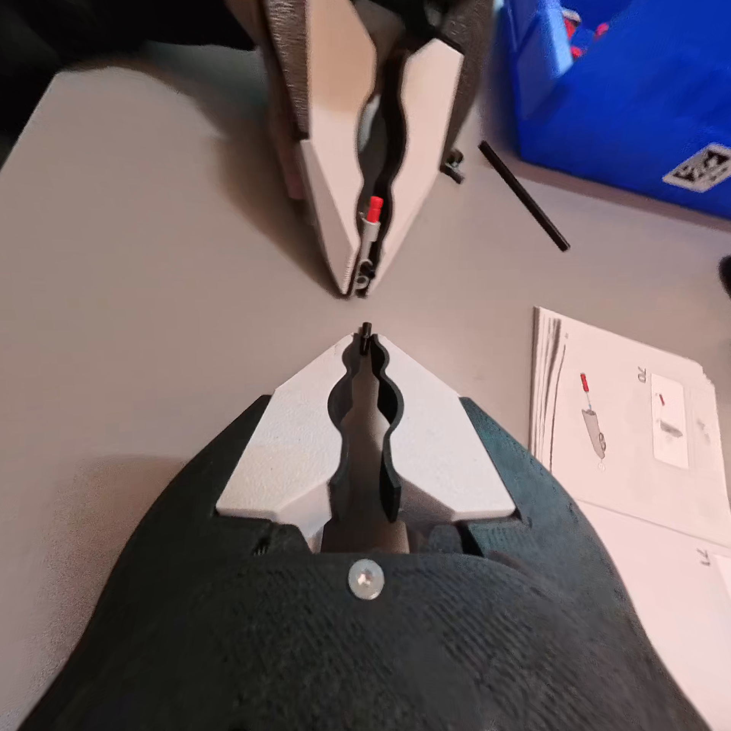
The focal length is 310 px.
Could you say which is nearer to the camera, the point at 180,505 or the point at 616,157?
the point at 180,505

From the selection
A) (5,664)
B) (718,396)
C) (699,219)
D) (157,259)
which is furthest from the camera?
(699,219)

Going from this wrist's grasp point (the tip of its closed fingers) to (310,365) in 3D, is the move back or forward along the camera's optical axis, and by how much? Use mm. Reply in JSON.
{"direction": "back", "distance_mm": 44}

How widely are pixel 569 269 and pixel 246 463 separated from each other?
22.8cm

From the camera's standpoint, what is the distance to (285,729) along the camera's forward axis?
0.04 metres

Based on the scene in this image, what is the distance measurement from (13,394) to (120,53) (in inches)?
7.56

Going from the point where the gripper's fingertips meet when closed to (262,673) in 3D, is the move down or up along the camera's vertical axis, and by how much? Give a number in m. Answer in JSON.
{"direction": "down", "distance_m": 0.055}

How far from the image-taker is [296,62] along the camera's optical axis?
0.10 metres

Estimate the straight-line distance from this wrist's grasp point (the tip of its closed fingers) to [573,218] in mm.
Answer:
186

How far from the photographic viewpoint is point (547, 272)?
199 millimetres

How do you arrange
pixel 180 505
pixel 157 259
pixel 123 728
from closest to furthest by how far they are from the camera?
pixel 123 728, pixel 180 505, pixel 157 259

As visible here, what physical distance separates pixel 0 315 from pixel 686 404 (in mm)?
359

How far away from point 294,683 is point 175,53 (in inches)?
11.11

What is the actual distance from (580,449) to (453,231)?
0.14 metres

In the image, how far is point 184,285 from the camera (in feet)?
0.47

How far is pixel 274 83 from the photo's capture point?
115 millimetres

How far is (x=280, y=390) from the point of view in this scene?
9.7cm

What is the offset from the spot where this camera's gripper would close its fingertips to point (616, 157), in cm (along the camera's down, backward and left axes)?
(-13.0, -6.1, -17.5)

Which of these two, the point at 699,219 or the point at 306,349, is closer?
the point at 306,349

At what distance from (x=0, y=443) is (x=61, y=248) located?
0.275 feet

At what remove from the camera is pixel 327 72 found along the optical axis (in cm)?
10.9

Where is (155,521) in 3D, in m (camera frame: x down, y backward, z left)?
(0.031, -0.061, 0.042)

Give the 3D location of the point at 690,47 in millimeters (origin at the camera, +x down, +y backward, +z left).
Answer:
(-158, -152, -161)

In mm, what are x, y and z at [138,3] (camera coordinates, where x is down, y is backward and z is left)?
(-175, -148, 110)

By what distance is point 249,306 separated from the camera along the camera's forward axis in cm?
14.8

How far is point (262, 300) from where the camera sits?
151mm

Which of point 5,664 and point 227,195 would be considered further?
point 227,195
